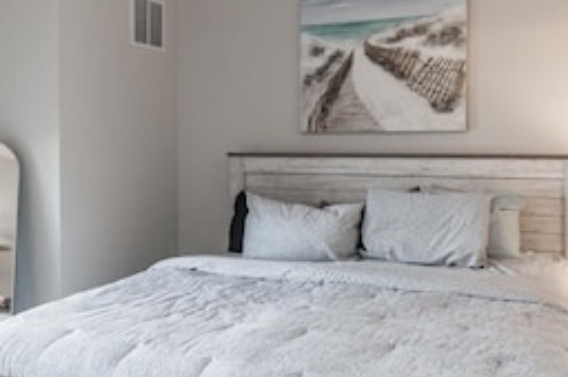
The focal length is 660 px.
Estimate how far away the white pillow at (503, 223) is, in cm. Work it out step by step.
Edges: (505, 195), (504, 258)
Real size ≈ 30.4 cm
Apparent size = √((505 - 504)² + (258 - 195)²) = 63 px
Depth = focal length · real size / apparent size = 660 · 30.4 / 63 = 318.5 cm
